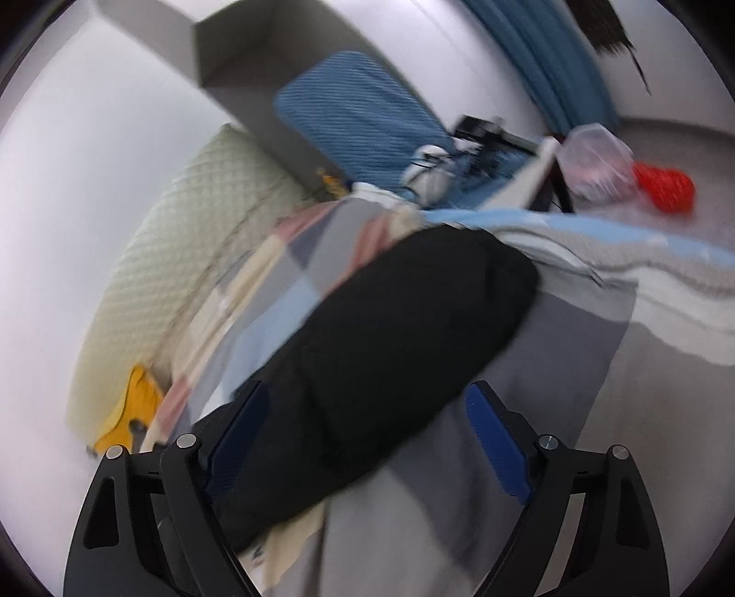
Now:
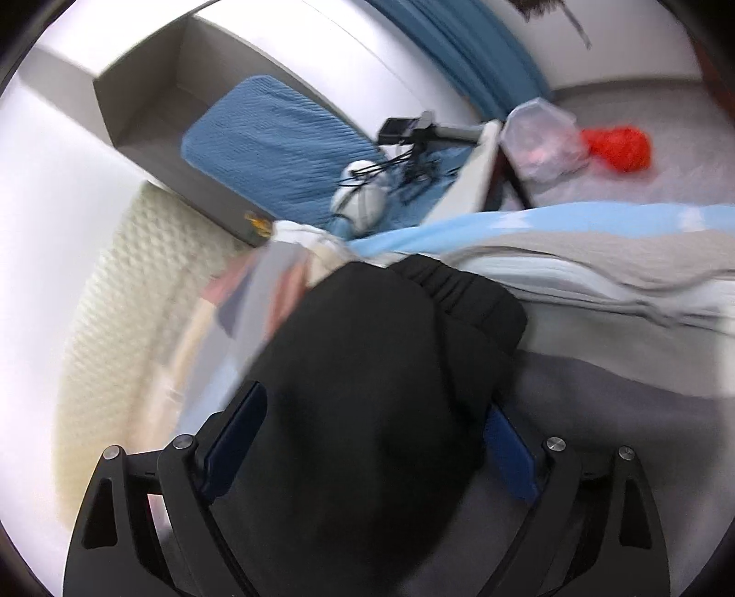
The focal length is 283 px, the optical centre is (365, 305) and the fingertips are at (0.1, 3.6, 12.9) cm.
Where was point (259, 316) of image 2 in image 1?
[338, 251]
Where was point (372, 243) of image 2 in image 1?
[438, 214]
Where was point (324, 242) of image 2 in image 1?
[403, 206]
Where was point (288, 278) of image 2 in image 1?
[370, 226]
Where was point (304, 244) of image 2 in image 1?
[384, 205]
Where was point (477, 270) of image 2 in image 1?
[507, 241]
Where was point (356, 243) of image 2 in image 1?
[424, 213]
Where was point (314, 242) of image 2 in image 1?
[394, 204]
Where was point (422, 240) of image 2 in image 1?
[475, 218]
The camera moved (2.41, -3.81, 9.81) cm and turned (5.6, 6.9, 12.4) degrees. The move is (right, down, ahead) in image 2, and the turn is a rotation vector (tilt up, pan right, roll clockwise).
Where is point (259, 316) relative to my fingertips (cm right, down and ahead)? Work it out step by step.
Match in image 1: (338, 251)
Lens distortion: too large to triangulate
Depth by eye ~ 32.4 cm
Right of the camera ~ -12.8 cm
Down from the camera ~ 1.3 cm
Offset = (right, down, depth) - fingertips = (-12.8, 1.3, 32.4) - (0.1, 3.6, 12.9) = (-12.9, -2.3, 19.5) cm
Between the fingers? no
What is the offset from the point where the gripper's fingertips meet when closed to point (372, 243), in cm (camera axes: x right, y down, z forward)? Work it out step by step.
Match in image 1: (438, 214)
Lens distortion: too large to triangulate
Depth by eye ~ 28.6 cm
Right of the camera = (x - centre x) * depth / focal length = (372 - 365) * 28.6 / 283 = 0.7 cm
Down from the camera = (y - centre y) * depth / focal length = (243 - 305) * 28.6 / 283 = -6.3 cm
Offset = (right, down, depth) - fingertips = (0.7, -6.3, 28.6) - (0.1, 3.6, 12.9) = (0.6, -9.9, 15.7) cm
Between the fingers? no
